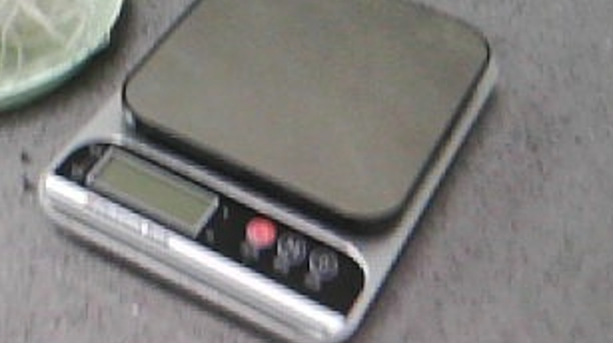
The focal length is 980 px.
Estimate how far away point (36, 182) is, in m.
0.443
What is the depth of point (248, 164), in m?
0.412
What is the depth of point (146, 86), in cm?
43.4
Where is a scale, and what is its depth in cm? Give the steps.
Pixel: (268, 156)
Edges: (144, 59), (420, 213)
Span in the image = sqrt((420 - 144)**2 + (213 - 59)**2) = 316 px
Physical span ~ 13.9 cm
Distance from the camera = focal length * physical span / span in the image = 980 * 13.9 / 316 = 43.1 cm
